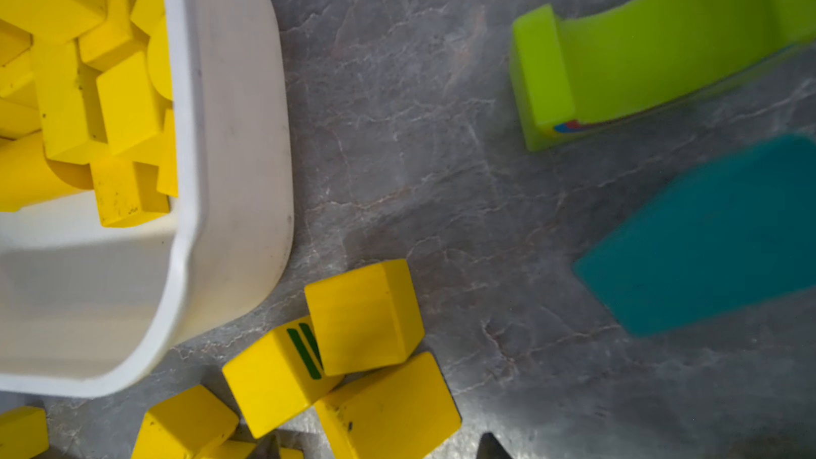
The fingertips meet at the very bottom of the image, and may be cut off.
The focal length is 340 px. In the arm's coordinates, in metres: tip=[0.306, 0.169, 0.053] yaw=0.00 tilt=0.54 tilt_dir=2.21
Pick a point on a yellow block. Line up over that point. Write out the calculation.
Yellow block: pixel (386, 422)
Spot straight below the gripper: (399, 417)
Gap right in the picture ≈ -0.004 m
Gap up in the picture ≈ -0.002 m
Picture right, in the arm's axes = (cos(yaw), sin(yaw)) = (cos(0.00), sin(0.00)) = (1.000, 0.000)
Picture up, in the arm's axes = (-sin(yaw), cos(yaw)) = (0.000, 1.000)
Move = gap right × picture right + gap up × picture up = -0.004 × (1.000, 0.000) + (-0.002) × (0.000, 1.000) = (-0.004, -0.002) m
New position = tip + move = (0.306, 0.169) + (-0.004, -0.002) = (0.302, 0.167) m
Length of the move = √((-0.004)² + (-0.002)²) = 0.004 m
Lined up already (within 0.02 m)? 0.004 < 0.02, so yes
